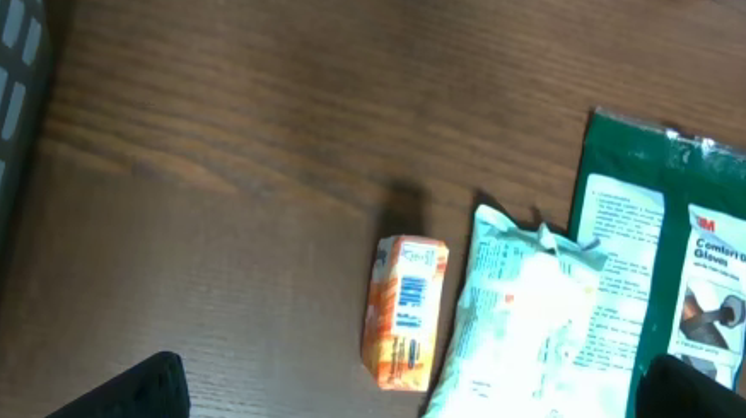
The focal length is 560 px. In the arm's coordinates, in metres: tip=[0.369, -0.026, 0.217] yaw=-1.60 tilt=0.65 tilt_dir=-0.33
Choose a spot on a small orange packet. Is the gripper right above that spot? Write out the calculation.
Small orange packet: at (410, 258)
Going straight down, the gripper lands at: (317, 312)
Gap right in the picture: about 0.041 m
Gap up in the picture: about 0.028 m
Picture right, in the arm's axes = (cos(yaw), sin(yaw)) = (cos(-1.60), sin(-1.60)) = (-0.029, -1.000)
Picture up, in the arm's axes = (-sin(yaw), cos(yaw)) = (1.000, -0.029)
Move = gap right * picture right + gap up * picture up = 0.041 * (-0.029, -1.000) + 0.028 * (1.000, -0.029) = (0.027, -0.042) m
New position = tip + move = (0.369, -0.026) + (0.027, -0.042) = (0.396, -0.068) m
Distance to move = sqrt(0.027^2 + (-0.042)^2) = 0.050 m
Lined up (within 0.02 m)? 0.050 >= 0.02, so no
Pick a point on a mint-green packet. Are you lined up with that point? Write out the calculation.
Mint-green packet: at (675, 203)
Going straight down, the gripper lands at: (317, 312)
Gap right in the picture: about 0.223 m
Gap up in the picture: about 0.069 m
Picture right, in the arm's axes = (cos(yaw), sin(yaw)) = (cos(-1.60), sin(-1.60)) = (-0.029, -1.000)
Picture up, in the arm's axes = (-sin(yaw), cos(yaw)) = (1.000, -0.029)
Move = gap right * picture right + gap up * picture up = 0.223 * (-0.029, -1.000) + 0.069 * (1.000, -0.029) = (0.063, -0.225) m
New position = tip + move = (0.369, -0.026) + (0.063, -0.225) = (0.432, -0.251) m
Distance to move = sqrt(0.063^2 + (-0.225)^2) = 0.234 m
Lined up (within 0.02 m)? 0.234 >= 0.02, so no
